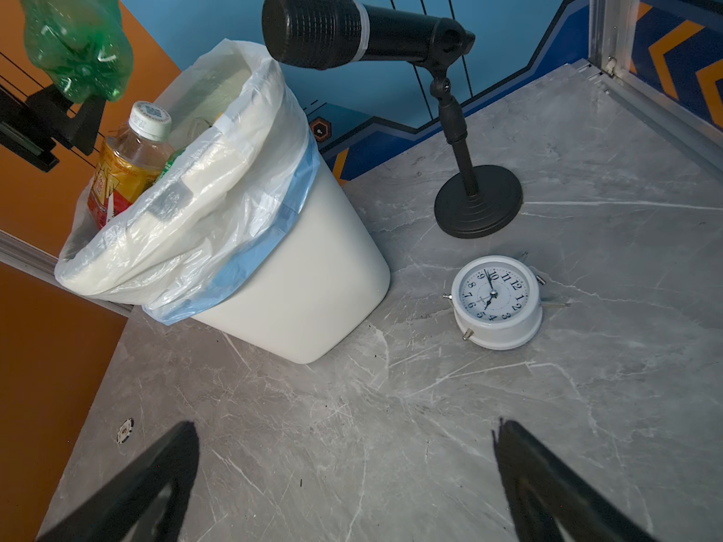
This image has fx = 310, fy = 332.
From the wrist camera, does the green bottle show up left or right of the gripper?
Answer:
Should be left.
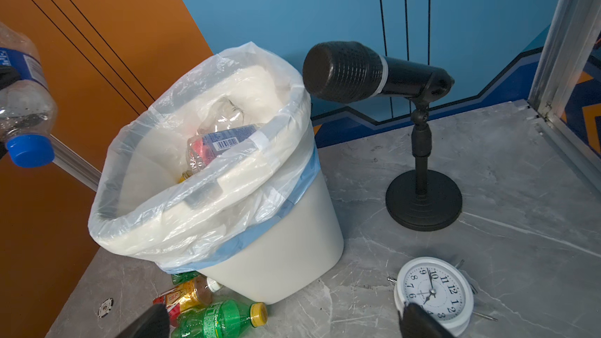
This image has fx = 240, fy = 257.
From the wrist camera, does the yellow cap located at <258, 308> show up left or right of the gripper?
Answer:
Should be left.
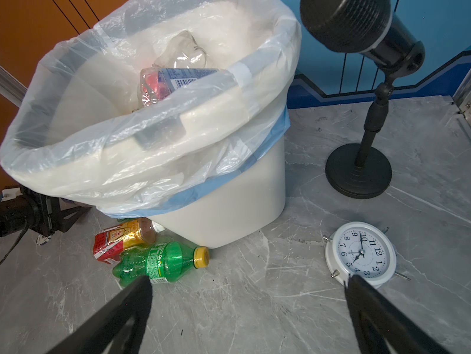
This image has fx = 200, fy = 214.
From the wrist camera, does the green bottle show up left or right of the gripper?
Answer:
Should be left.
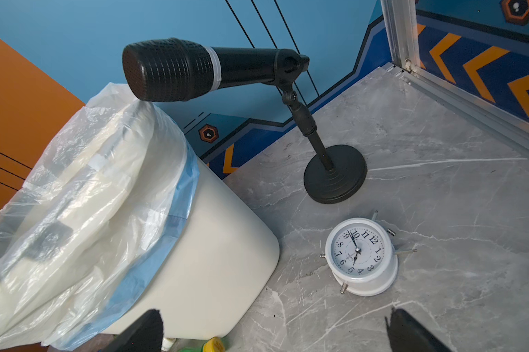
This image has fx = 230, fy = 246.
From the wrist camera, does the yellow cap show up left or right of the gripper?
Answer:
Should be left.
